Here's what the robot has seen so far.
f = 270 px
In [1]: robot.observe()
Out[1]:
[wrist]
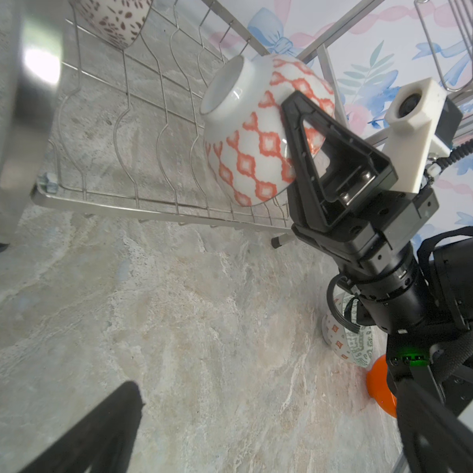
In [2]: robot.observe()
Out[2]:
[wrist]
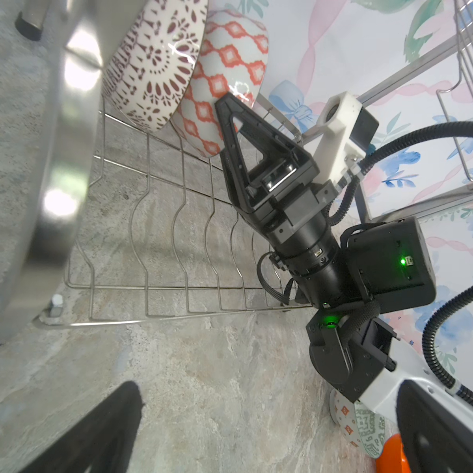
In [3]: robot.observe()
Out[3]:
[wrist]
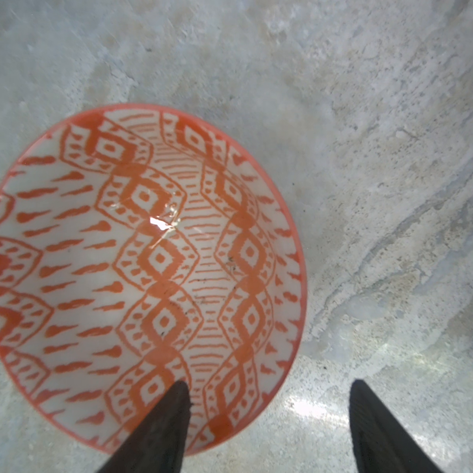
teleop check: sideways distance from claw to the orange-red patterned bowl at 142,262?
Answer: left: 0.064 m
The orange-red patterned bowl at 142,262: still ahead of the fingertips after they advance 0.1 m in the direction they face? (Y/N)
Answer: N
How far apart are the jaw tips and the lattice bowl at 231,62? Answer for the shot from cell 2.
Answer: 0.187 m
